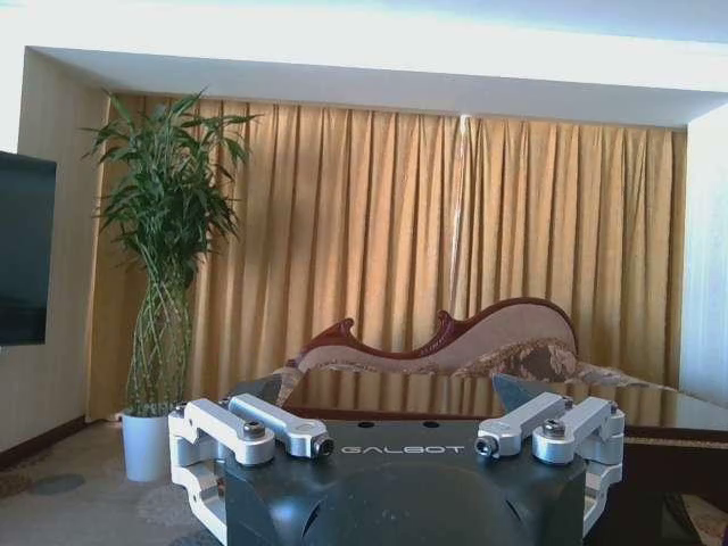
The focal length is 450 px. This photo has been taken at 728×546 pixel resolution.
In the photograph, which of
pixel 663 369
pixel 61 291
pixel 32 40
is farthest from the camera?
pixel 663 369

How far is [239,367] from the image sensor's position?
3.144m

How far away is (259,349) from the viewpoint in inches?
124.80

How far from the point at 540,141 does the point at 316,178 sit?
1.660 meters

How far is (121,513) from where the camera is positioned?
2.038 meters

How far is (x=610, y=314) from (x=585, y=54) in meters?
1.781

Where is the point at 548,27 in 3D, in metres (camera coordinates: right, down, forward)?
(0.963, -1.320, 2.334)

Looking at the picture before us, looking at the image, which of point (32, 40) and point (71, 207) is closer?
point (32, 40)

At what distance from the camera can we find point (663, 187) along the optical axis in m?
3.248

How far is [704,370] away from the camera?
2.602 m

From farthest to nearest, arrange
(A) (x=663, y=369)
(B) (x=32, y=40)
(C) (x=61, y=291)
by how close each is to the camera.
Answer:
1. (A) (x=663, y=369)
2. (C) (x=61, y=291)
3. (B) (x=32, y=40)

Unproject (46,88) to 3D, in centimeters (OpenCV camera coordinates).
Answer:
(-182.6, -109.2, 254.1)

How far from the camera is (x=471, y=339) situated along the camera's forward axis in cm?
262.1

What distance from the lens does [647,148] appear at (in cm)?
328.5

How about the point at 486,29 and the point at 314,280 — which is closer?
the point at 486,29

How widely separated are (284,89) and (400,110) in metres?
0.872

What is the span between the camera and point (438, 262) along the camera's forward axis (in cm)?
317.0

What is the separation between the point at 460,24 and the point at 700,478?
7.381 feet

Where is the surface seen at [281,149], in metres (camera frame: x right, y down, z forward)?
(-0.598, -0.922, 3.189)

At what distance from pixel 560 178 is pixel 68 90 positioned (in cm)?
331.6

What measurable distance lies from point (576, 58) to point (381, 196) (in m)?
1.426

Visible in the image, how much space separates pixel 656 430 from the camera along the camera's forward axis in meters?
1.026

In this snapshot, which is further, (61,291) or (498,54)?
(61,291)
